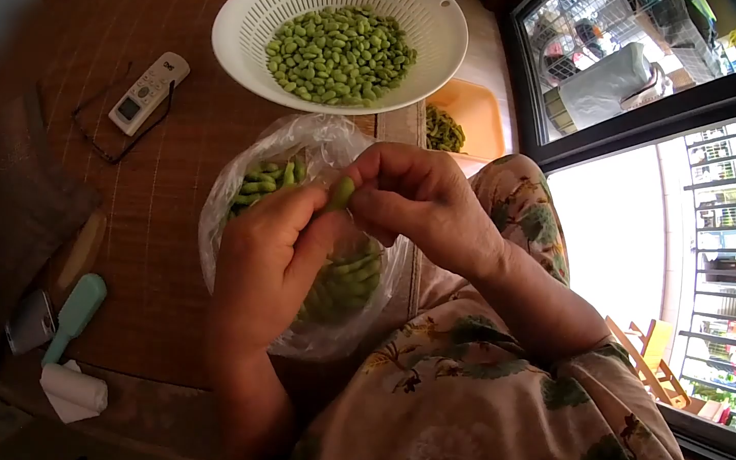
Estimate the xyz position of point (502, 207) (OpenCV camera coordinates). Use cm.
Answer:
(22.3, -4.1, 48.4)

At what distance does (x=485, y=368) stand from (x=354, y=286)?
16.5cm

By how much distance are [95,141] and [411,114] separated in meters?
0.44

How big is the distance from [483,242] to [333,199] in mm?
107

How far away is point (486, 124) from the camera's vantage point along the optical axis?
32.29 inches

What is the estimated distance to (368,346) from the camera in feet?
1.20

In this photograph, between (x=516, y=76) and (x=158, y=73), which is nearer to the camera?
(x=158, y=73)

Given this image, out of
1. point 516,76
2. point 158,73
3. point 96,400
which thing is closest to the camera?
point 96,400

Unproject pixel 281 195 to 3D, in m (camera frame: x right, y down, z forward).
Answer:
(-0.056, -0.023, 0.200)

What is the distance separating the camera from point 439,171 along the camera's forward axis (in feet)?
0.66

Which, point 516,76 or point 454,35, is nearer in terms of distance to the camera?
point 454,35

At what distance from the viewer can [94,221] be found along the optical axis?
11.46 inches

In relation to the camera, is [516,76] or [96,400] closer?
[96,400]

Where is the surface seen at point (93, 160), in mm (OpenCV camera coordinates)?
(-369, -107, 299)

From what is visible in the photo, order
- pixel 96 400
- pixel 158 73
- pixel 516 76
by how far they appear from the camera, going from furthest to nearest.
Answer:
pixel 516 76 → pixel 158 73 → pixel 96 400

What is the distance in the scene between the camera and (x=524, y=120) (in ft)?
3.26

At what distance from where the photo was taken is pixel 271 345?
0.30 metres

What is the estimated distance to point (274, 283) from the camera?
0.608ft

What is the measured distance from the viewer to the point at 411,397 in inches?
9.76

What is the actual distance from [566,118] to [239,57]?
52.37 inches

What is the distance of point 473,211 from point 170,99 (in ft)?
1.23

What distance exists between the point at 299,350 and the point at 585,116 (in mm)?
1285

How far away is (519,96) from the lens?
1.00 meters
